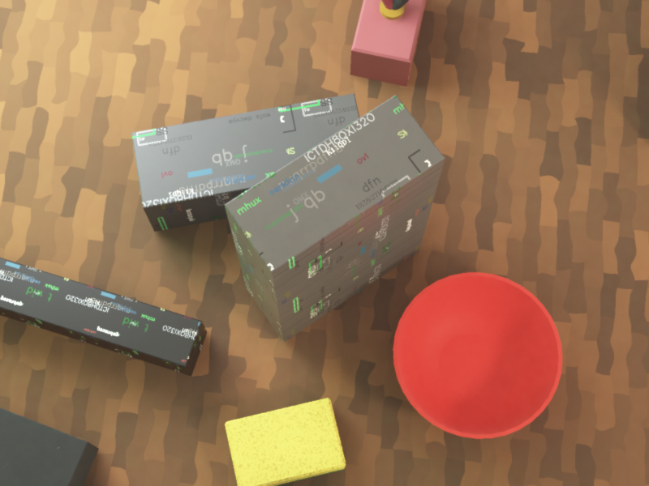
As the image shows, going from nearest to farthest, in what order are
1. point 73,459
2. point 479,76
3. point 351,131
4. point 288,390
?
1. point 351,131
2. point 73,459
3. point 288,390
4. point 479,76

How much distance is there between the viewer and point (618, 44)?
41.44 inches

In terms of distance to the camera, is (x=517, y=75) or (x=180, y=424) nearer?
(x=180, y=424)

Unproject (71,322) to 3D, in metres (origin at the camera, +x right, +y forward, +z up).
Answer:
(-0.207, 0.930, -0.066)

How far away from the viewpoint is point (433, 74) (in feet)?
3.425

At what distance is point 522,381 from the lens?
949mm

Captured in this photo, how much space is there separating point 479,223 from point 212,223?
0.774 feet

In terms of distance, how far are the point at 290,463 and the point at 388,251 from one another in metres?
0.189

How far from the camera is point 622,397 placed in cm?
95.7

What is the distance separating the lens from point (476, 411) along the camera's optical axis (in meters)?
0.944

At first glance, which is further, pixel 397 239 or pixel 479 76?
pixel 479 76

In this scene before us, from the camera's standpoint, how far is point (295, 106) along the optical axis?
96.3cm

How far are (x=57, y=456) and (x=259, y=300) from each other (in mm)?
204

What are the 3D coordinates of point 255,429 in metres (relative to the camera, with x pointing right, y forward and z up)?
(-0.056, 0.923, -0.152)

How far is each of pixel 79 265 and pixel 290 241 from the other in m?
0.301

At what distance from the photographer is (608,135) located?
102.6cm

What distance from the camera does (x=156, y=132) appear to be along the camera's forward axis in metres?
0.956

